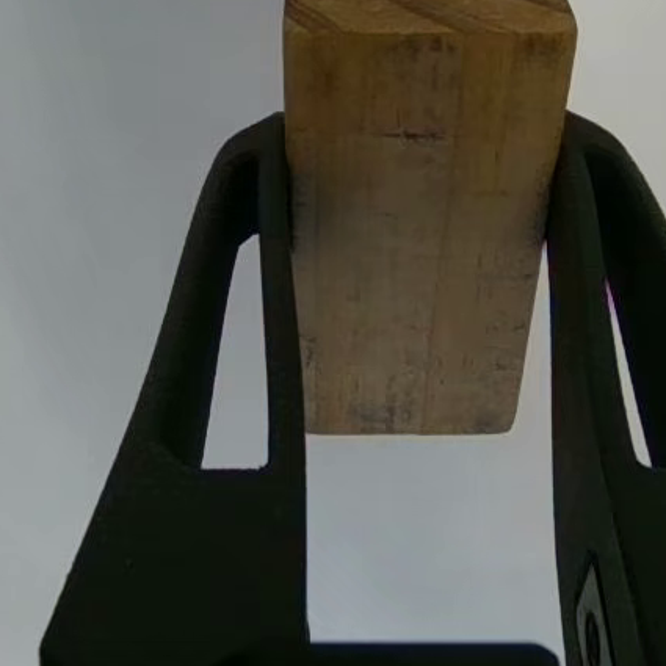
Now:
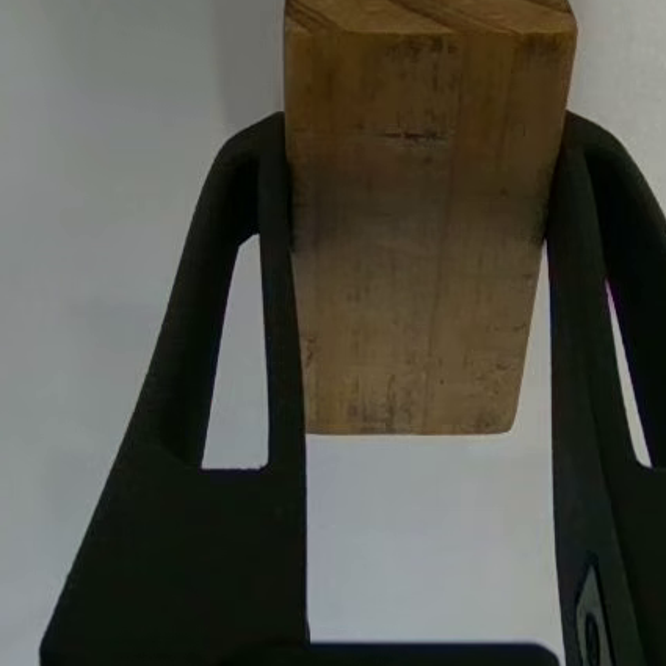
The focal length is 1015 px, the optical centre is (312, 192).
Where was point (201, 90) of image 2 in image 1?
out of view
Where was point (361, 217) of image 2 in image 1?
moved
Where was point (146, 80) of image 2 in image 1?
out of view
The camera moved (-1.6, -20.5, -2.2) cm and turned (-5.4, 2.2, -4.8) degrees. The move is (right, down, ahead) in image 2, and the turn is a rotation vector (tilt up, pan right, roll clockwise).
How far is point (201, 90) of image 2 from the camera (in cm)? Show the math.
Same point in image 1: out of view, so can't triangulate
Depth by eye ≈ 15.9 cm
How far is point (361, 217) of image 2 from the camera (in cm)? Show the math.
Same point in image 1: it moved, so can't triangulate
Depth by eye ≈ 12.1 cm
